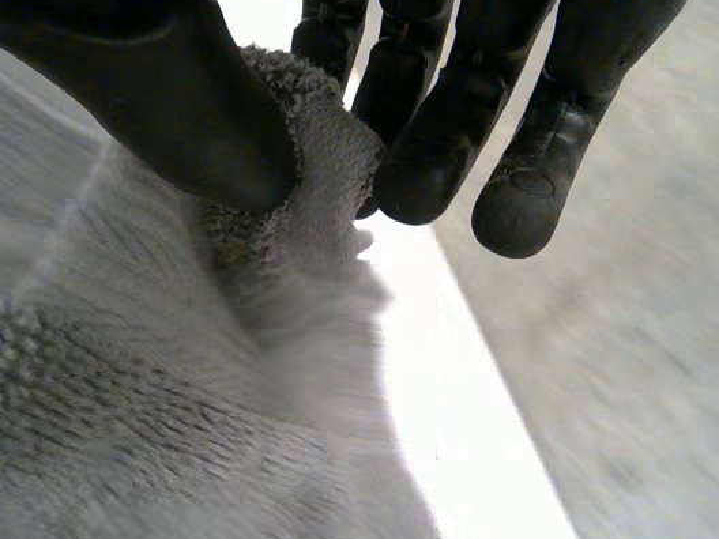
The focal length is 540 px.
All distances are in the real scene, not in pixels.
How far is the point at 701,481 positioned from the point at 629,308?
17.1 centimetres

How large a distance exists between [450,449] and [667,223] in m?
0.34

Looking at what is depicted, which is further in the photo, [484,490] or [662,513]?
[662,513]

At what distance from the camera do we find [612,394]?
0.56 metres

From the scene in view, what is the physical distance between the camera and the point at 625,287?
57.1cm

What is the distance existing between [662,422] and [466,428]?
8.56 inches

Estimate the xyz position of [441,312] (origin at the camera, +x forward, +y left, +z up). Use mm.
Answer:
(561, -85, -44)

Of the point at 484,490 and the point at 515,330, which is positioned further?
the point at 515,330

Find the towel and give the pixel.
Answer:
(119,414)

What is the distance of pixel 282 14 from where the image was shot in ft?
2.14

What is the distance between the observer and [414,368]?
1.430 ft

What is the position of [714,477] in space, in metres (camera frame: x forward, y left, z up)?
(0.505, -0.328, -0.192)

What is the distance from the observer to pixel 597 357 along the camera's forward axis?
22.62 inches

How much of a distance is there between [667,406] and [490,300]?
0.21 metres

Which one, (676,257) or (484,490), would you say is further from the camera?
(676,257)

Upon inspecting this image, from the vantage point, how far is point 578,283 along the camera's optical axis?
59.8 cm

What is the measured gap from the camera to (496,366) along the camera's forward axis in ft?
2.06

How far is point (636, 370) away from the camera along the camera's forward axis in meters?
0.55
